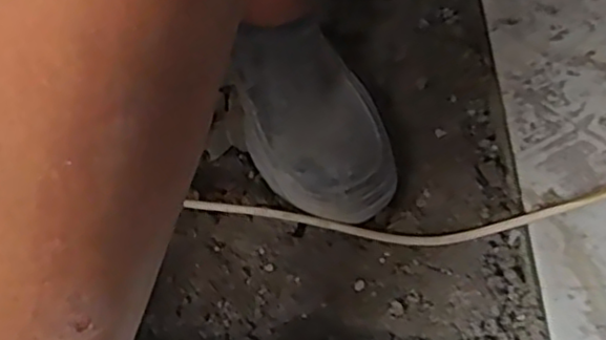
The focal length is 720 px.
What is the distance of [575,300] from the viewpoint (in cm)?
46.5

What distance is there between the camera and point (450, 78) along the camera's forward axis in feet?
1.913

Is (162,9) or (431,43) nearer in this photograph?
(162,9)

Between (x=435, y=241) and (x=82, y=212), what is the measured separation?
37.5 cm

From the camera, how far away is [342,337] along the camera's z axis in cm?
47.8

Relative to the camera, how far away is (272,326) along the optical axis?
1.595 ft

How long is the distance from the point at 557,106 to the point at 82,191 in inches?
18.10

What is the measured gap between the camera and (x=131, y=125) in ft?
0.527

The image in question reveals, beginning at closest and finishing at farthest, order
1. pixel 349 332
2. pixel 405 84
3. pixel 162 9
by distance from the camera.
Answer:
1. pixel 162 9
2. pixel 349 332
3. pixel 405 84

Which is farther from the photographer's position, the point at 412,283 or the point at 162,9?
the point at 412,283

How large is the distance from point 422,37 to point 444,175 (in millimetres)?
142

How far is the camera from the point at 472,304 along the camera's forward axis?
0.478 meters

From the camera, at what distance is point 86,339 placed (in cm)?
18.7

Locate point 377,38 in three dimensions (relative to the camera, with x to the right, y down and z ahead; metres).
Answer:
(0.063, -0.114, 0.623)

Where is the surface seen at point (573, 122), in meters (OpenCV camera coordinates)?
(0.196, -0.036, 0.544)

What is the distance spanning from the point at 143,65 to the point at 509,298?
381 mm

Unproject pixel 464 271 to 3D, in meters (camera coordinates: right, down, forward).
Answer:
(0.106, 0.067, 0.493)

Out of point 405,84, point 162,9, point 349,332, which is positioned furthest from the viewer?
point 405,84

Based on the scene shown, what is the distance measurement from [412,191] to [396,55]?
13.2 centimetres

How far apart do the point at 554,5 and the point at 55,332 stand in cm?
53.9

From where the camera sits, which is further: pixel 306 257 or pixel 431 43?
pixel 431 43

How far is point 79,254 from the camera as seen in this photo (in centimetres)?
17.0

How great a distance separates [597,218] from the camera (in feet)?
1.634
